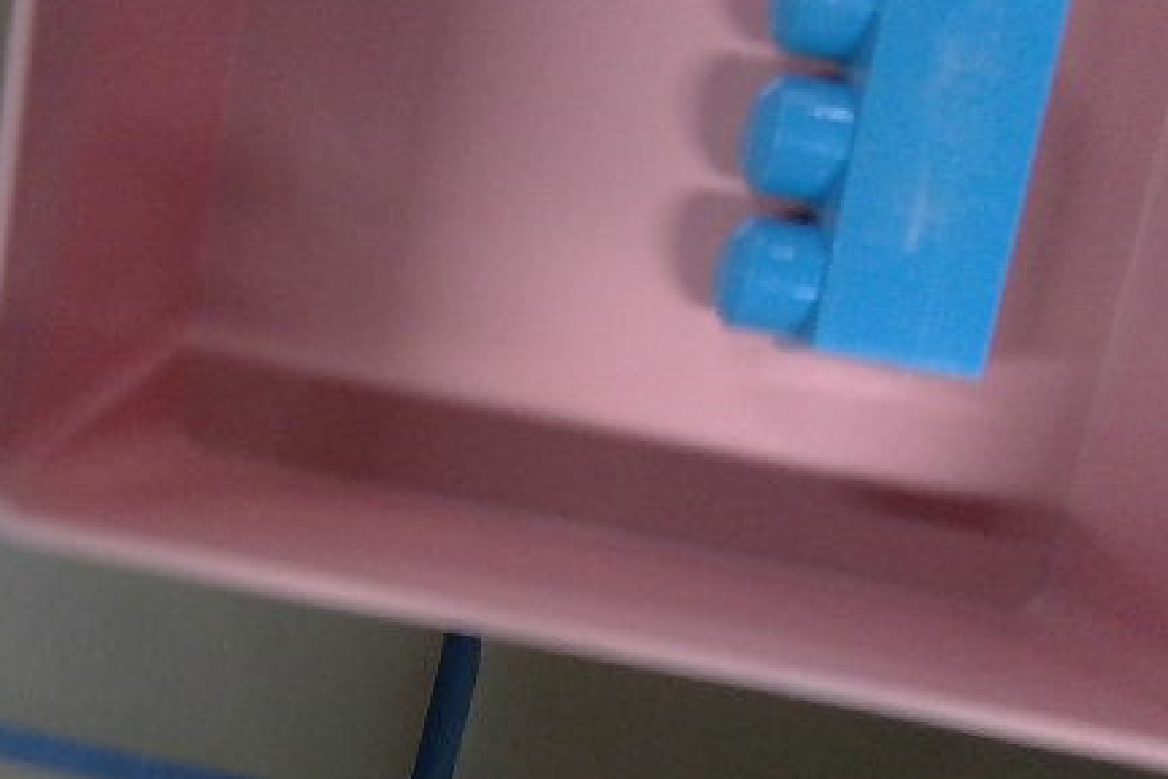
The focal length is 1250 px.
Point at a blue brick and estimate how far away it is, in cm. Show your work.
Position in the image: (909, 147)
Edge pixels: (756, 109), (1032, 162)
Size in the image = √((1032 - 756)² + (162 - 109)²) = 281 px
True size ≈ 5.9 cm
Depth = focal length × true size / size in the image = 1250 × 5.9 / 281 = 26.2 cm
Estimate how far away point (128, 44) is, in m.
0.25
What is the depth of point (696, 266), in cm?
30.0
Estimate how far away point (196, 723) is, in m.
0.32
